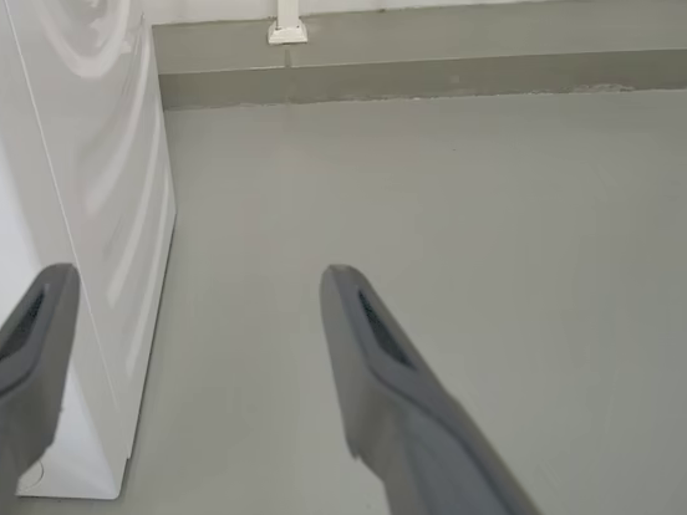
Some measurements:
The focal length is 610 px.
For the point at <213, 62> and the point at <324, 459>, how much farther from the camera is the first? Use a full sentence. -> Behind the point at <324, 459>, at a greater camera distance, sits the point at <213, 62>, by 407 millimetres.
Is the point at <397, 287> farther from the camera than the point at <60, 78>, or is it the other way around? Use a full sentence. -> When the point at <397, 287> and the point at <60, 78> are compared by camera distance, the farther is the point at <397, 287>.
what depth is the point at <122, 23> at
Use a full sentence. -> The image puts the point at <122, 23> at a depth of 483 millimetres.
Camera-to-point at <594, 49> range? Use a full sentence. -> Along the camera's viewing axis, the point at <594, 49> is 1019 millimetres out.
Could you tell me how far apart the point at <204, 132> and the point at <60, 78> really are? Use a full sentence. -> A straight line from the point at <204, 132> to the point at <60, 78> would be 604 millimetres long.
